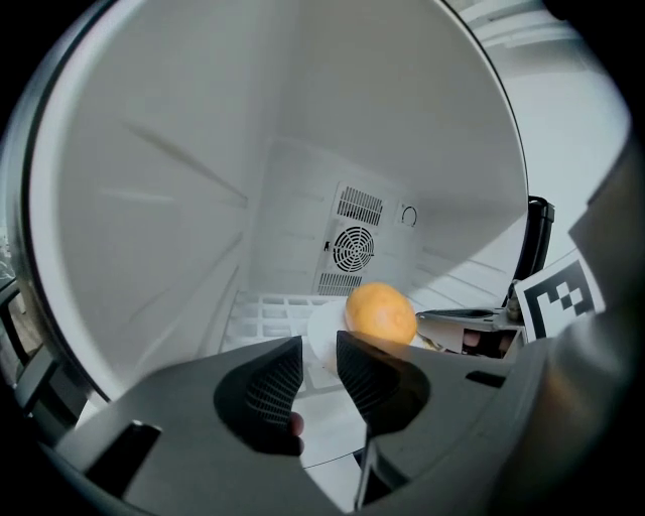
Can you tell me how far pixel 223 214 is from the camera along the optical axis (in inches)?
3.44

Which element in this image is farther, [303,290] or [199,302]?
[303,290]

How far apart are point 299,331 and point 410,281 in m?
0.285

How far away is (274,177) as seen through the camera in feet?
0.616

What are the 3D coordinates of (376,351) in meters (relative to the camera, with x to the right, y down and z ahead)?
(0.029, 0.049, 0.071)

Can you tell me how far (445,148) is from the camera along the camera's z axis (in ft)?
0.352

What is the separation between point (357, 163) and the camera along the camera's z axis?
213 millimetres

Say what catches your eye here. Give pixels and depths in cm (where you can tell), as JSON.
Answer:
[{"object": "white plate", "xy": [320, 338]}, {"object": "round orange-yellow food", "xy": [382, 315], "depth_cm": 10.8}]

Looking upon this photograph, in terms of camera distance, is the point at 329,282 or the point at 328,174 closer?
the point at 328,174

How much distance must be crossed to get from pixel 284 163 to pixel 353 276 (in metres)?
0.221

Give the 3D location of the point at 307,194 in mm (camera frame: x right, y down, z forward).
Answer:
(-20, -94, 211)

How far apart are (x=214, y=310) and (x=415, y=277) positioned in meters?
0.363

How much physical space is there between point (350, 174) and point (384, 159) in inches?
2.27

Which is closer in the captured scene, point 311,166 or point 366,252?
point 311,166

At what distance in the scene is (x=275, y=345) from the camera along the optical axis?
8.2 cm

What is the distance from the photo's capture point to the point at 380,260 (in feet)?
0.967

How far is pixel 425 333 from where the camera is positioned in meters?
0.154

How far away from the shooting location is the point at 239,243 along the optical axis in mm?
161
